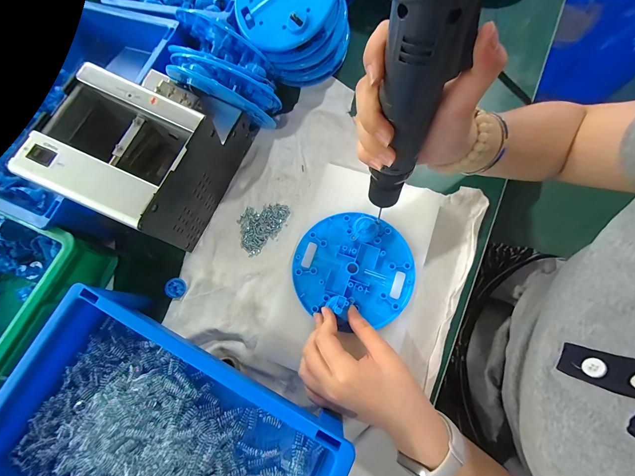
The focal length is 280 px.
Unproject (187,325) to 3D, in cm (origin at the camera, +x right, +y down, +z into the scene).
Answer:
(-15.6, 10.5, 33.6)

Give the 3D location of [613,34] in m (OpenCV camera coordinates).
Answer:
(0.641, -0.442, 0.612)

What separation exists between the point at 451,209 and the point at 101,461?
459 mm

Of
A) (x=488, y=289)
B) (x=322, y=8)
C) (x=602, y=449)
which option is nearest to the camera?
(x=602, y=449)

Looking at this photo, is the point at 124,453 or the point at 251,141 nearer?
the point at 124,453

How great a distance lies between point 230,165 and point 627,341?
1.391 ft

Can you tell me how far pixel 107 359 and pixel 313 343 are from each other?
22.6 cm

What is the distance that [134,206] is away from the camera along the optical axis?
0.246 metres

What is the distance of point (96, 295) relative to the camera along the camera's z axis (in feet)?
0.929

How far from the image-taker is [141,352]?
0.993 feet

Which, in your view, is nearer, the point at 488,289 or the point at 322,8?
the point at 322,8

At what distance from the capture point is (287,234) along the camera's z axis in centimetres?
37.4

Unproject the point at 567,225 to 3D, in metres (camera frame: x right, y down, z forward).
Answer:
(0.988, -0.050, 1.117)

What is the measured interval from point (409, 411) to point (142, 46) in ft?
1.988

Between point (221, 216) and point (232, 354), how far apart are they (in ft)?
0.584

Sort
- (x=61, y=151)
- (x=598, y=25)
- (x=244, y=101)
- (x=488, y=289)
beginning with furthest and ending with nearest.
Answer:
(x=598, y=25)
(x=488, y=289)
(x=244, y=101)
(x=61, y=151)

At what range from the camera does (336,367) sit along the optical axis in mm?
248

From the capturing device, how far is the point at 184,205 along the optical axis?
1.197 ft

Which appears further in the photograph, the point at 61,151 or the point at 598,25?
the point at 598,25

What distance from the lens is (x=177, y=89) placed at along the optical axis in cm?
31.6

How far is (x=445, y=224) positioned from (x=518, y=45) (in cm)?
31.0

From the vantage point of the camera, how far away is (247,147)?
410 mm

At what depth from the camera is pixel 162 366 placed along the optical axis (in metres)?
0.297
